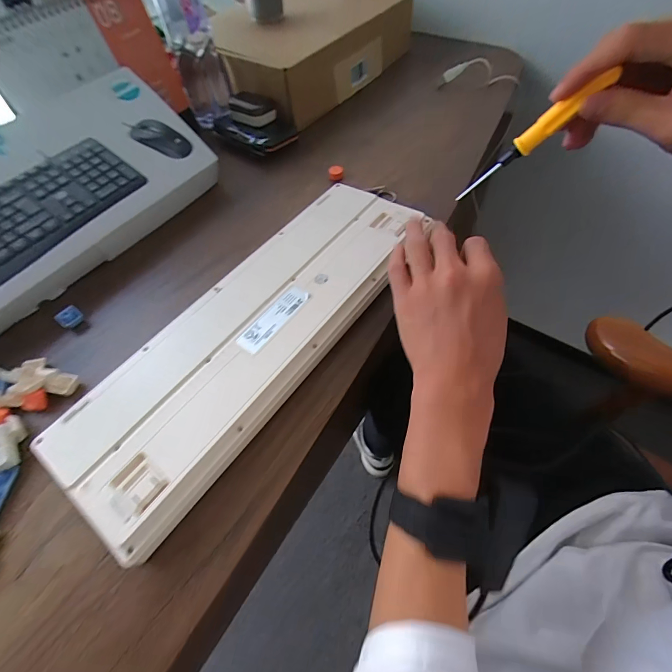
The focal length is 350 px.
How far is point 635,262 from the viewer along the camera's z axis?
0.535 meters

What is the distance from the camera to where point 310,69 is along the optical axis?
54.7 centimetres

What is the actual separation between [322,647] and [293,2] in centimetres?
128.2

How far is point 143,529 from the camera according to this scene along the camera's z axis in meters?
0.242

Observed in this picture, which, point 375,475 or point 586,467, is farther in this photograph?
point 375,475

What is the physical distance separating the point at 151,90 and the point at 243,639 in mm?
1043

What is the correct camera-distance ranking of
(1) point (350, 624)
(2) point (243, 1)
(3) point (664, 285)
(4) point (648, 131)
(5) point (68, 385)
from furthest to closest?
1. (1) point (350, 624)
2. (2) point (243, 1)
3. (3) point (664, 285)
4. (5) point (68, 385)
5. (4) point (648, 131)

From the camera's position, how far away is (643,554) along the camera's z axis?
33.5 cm

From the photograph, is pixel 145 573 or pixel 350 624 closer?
pixel 145 573

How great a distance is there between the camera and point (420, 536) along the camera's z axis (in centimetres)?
21.3

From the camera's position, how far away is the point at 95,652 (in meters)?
0.227

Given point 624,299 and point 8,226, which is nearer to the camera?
point 8,226

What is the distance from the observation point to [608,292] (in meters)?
0.579

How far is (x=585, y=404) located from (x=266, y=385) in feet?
1.426

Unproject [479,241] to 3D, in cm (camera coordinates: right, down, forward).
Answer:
(11.3, -7.5, 27.8)

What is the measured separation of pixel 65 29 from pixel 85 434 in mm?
468

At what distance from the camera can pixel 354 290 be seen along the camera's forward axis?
1.126 feet

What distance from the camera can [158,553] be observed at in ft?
0.836

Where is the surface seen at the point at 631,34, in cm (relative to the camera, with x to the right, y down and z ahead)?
(17.9, -18.3, 21.4)

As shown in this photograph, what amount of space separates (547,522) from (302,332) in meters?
0.315

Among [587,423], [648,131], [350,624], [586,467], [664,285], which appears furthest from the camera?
[350,624]

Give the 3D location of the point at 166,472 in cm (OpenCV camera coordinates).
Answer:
(-12.4, 10.0, 25.8)

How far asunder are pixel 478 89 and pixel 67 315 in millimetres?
725
